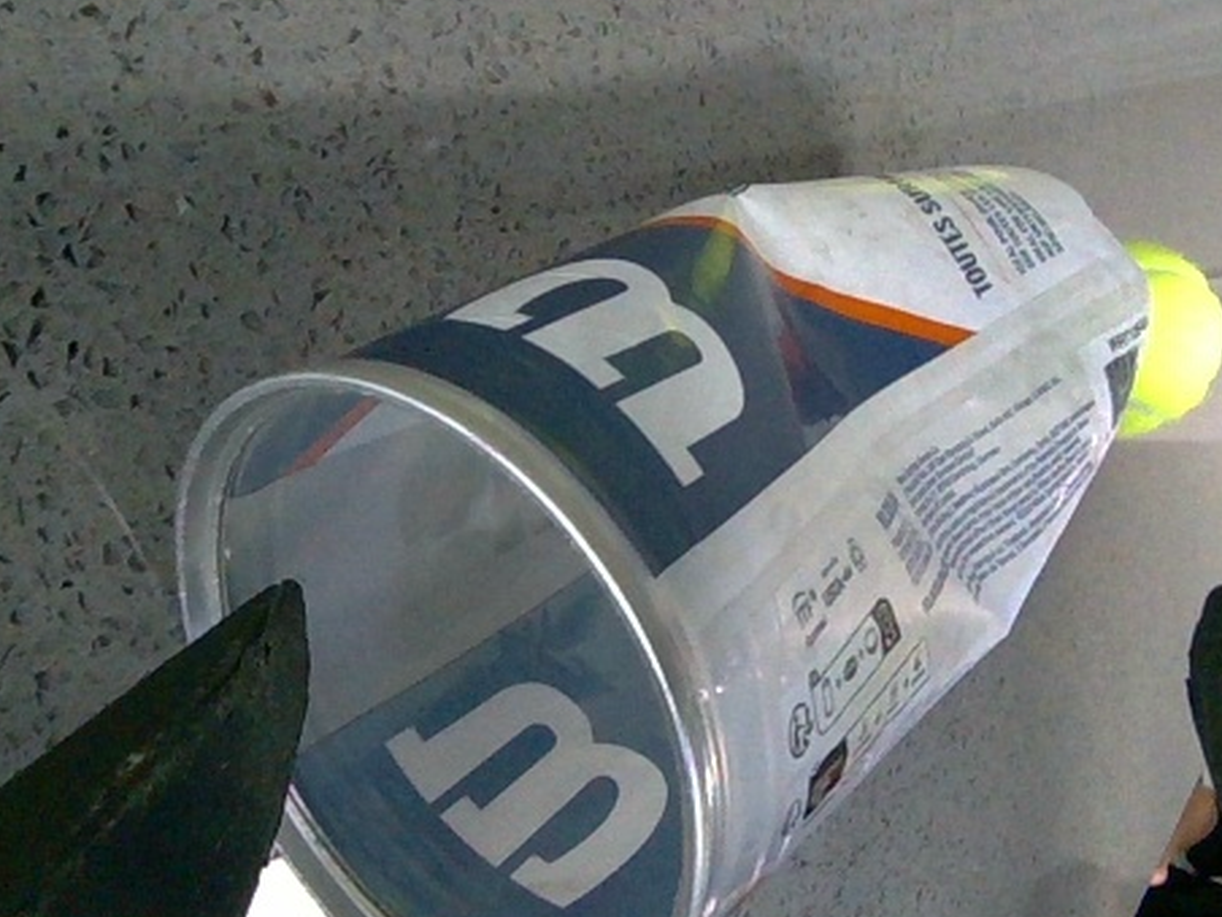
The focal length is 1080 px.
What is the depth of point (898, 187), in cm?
20.0
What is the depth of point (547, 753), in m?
0.156
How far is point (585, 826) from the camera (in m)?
0.145
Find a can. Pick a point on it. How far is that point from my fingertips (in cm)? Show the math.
Where the fingertips would meet: at (735, 633), depth ≈ 10.2 cm
Can: at (650, 531), depth ≈ 10.3 cm
Ahead = object depth − fingertip depth = 10.3 − 10.2 = 0.1 cm
Right of the fingertips ≈ -0.8 cm
Down from the fingertips ≈ -0.9 cm
Distance = √(ahead² + right² + down²) = √(0.1² + (-0.8)² + (-0.9)²) = 1.2 cm
